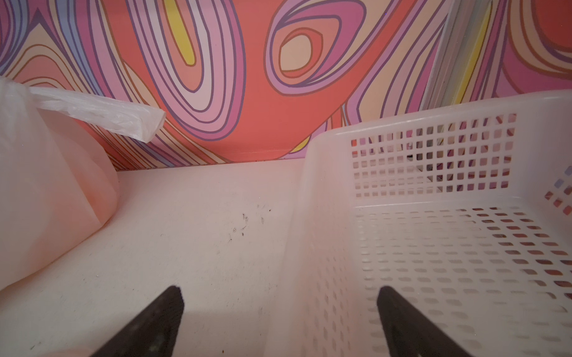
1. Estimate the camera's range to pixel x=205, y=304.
About 21cm.
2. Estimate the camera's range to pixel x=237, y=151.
About 47cm.
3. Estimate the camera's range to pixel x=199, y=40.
About 37cm.
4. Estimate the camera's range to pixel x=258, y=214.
About 31cm.
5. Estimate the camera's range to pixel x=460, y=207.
About 27cm.
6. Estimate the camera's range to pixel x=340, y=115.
About 44cm.
